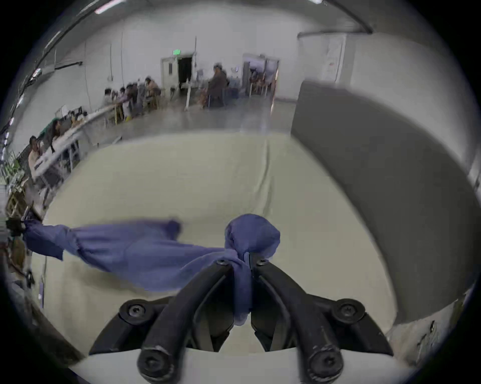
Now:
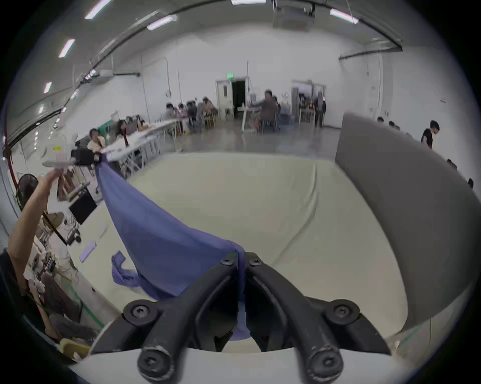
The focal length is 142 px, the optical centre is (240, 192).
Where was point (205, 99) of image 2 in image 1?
[147, 79]
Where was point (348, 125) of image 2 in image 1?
[306, 93]
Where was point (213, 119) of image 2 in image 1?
[156, 99]
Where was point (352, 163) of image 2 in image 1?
[314, 137]
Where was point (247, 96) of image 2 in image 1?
[194, 72]
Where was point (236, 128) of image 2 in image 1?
[180, 105]
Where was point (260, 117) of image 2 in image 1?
[207, 92]
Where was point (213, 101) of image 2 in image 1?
[156, 80]
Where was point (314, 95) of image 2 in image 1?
[266, 69]
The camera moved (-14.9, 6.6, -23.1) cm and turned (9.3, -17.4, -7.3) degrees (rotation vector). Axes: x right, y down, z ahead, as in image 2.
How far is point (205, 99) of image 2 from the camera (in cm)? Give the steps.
Same point in image 1: (147, 79)
Lens distortion: too large to triangulate
Estimated depth: about 476.4 cm
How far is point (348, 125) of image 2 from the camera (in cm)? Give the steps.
Same point in image 1: (306, 93)
Lens distortion: too large to triangulate
Estimated depth: about 87.2 cm
